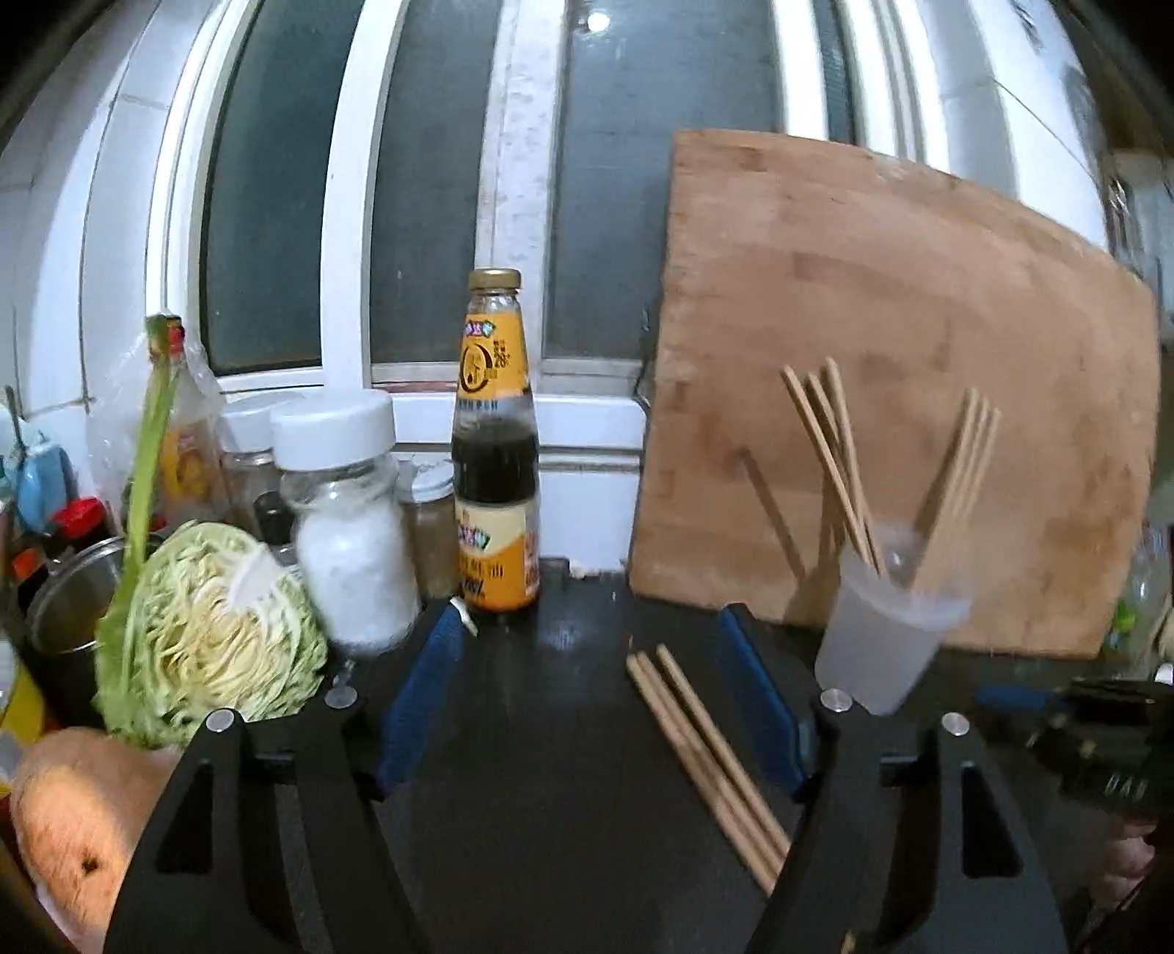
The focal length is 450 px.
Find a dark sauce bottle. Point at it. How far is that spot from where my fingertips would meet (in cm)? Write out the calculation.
Where the fingertips would meet: pixel (582, 606), depth ≈ 13.1 cm
Dark sauce bottle: pixel (495, 455), depth ≈ 27.4 cm
Forward = object depth - fingertip depth = 27.4 - 13.1 = 14.3 cm
Right of the fingertips ≈ -5.4 cm
Down from the fingertips ≈ -5.6 cm
Straight-line distance = √(forward² + right² + down²) = √(14.3² + (-5.4)² + (-5.6)²) = 16.3 cm
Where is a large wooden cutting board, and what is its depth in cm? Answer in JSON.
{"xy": [902, 352], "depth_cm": 25.3}
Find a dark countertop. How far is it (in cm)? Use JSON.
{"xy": [558, 734], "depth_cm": 23.3}
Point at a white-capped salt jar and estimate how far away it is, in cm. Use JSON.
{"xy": [348, 528], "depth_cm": 23.2}
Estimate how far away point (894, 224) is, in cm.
23.1
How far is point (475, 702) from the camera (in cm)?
25.1
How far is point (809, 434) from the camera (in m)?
0.271
